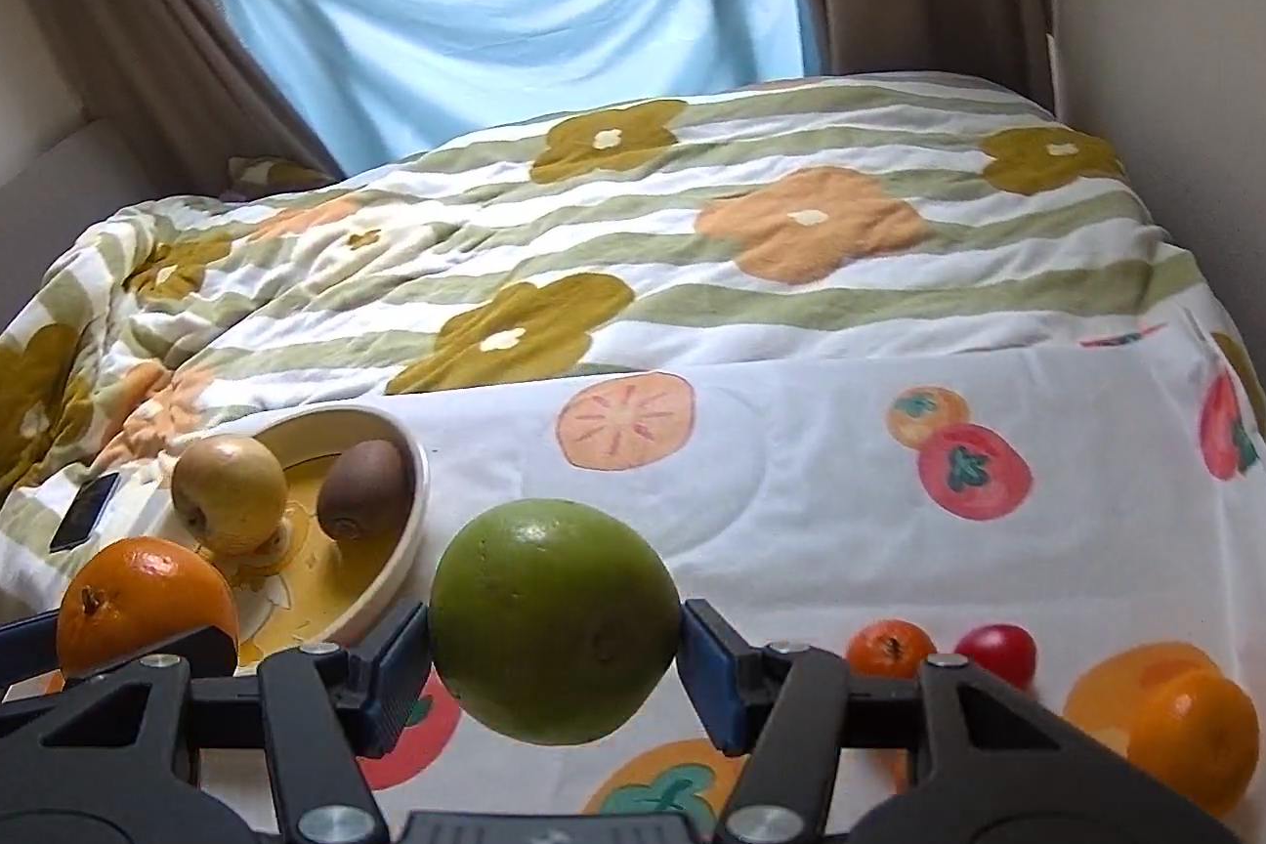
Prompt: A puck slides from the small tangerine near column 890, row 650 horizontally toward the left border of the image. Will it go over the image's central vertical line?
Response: yes

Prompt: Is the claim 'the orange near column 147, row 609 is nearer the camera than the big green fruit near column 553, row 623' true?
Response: no

